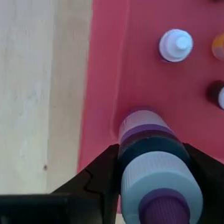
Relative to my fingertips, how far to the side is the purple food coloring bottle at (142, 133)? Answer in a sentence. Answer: Laterally, the purple food coloring bottle at (142, 133) lies away from the gripper tips by 0.4cm left.
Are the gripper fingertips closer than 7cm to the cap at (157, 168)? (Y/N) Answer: Y
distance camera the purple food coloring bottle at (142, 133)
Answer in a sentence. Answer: From the look of it, the purple food coloring bottle at (142, 133) is 8.7cm from the camera.
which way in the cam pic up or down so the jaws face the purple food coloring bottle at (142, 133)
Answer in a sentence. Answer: In image space, the end effector points at the purple food coloring bottle at (142, 133) after moving up.
